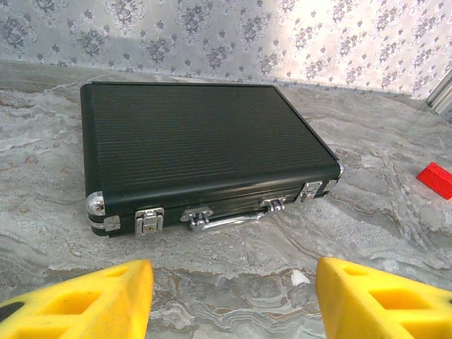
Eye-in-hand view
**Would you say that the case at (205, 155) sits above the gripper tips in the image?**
yes

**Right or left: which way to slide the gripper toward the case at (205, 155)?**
left

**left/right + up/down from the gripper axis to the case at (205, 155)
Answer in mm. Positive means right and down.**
-31, 46

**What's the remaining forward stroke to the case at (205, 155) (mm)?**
215

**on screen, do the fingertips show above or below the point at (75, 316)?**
above

